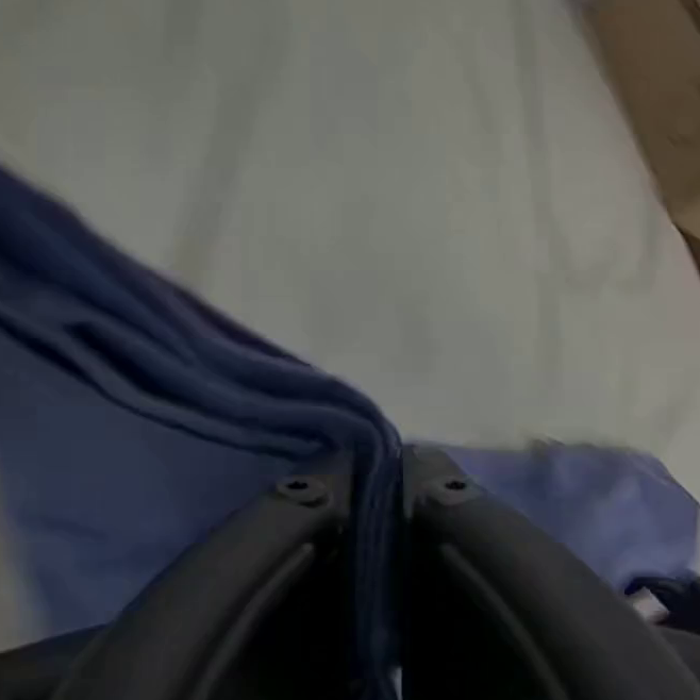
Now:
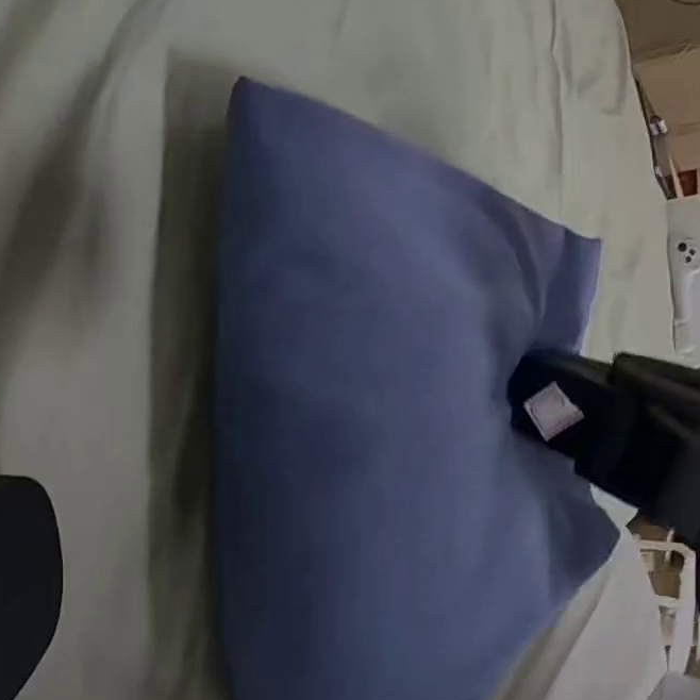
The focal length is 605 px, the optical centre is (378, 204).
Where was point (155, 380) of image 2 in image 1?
hidden
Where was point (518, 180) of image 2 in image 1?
[501, 398]
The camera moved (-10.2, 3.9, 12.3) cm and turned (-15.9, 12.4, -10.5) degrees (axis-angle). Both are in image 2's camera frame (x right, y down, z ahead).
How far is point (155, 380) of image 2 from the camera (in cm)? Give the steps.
Same point in image 1: hidden, so can't triangulate
Depth by eye ≈ 12.9 cm
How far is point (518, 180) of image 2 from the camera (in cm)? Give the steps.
Same point in image 1: (501, 398)
Lens distortion: too large to triangulate
Depth by eye ≈ 33.9 cm
